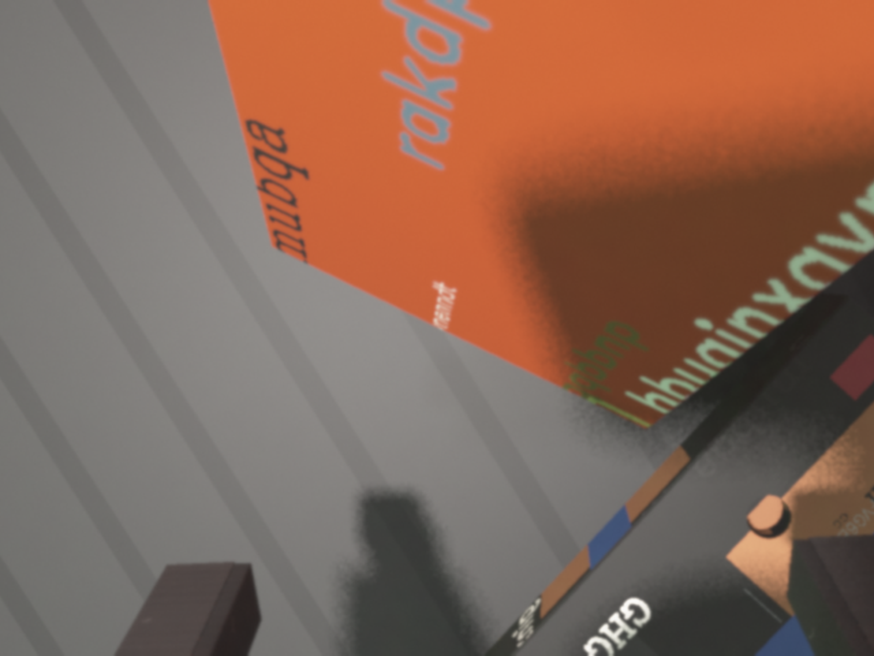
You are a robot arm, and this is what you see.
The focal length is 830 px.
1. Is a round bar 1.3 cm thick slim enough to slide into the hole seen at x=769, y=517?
Nope.
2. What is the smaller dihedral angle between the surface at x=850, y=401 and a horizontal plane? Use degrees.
About 0°.
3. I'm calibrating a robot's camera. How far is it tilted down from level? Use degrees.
About 81°.
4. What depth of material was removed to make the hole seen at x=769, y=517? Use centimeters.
About 0.6 cm.
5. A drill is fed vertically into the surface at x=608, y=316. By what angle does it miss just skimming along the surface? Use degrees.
About 27°.
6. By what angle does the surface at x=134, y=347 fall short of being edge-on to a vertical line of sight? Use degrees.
About 90°.
